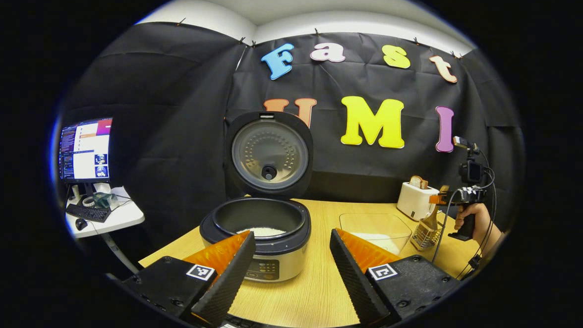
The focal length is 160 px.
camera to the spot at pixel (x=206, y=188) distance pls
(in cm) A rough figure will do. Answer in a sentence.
The estimated depth of the spot at pixel (x=206, y=188) from the camera is 87 centimetres.
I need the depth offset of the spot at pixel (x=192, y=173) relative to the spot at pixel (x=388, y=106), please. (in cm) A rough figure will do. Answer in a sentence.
The additional distance from the camera to the spot at pixel (x=192, y=173), beyond the spot at pixel (x=388, y=106), is 15 centimetres.
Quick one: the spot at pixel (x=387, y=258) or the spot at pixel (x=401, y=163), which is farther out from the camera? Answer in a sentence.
Of the spot at pixel (x=401, y=163) and the spot at pixel (x=387, y=258), the more distant from the viewpoint is the spot at pixel (x=401, y=163).
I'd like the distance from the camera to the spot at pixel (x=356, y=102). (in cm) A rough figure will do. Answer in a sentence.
The camera depth at the spot at pixel (x=356, y=102) is 71 centimetres.
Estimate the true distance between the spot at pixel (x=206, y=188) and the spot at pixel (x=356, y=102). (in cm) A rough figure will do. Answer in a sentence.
The distance of the spot at pixel (x=206, y=188) from the spot at pixel (x=356, y=102) is about 102 centimetres.
